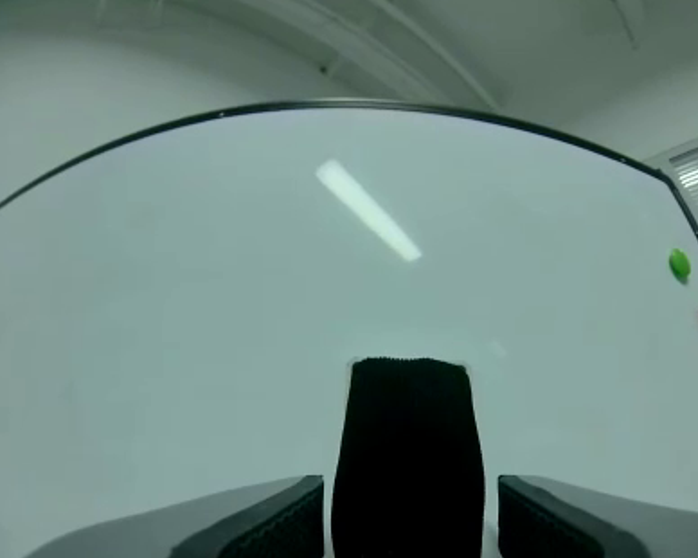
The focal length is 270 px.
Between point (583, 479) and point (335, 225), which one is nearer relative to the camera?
point (583, 479)

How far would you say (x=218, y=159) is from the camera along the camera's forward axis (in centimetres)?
23.5

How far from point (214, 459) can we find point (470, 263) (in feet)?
0.583

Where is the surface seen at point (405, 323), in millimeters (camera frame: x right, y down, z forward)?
(29, 23, 140)

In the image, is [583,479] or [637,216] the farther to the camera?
[637,216]

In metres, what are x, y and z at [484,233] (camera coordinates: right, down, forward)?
(0.088, -0.034, 0.169)

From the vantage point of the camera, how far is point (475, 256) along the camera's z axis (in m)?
0.160

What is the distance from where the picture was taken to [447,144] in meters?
0.225

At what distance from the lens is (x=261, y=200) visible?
199 mm

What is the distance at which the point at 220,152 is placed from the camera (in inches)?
9.52

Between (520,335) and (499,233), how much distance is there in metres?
0.075

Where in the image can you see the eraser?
(407, 501)

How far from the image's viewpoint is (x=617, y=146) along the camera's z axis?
94.8 cm

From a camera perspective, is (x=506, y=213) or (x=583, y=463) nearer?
(x=583, y=463)

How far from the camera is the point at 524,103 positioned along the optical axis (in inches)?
55.69

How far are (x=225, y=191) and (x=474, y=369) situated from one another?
0.212 m

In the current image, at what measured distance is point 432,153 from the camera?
21.7 cm

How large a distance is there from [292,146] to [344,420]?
216mm
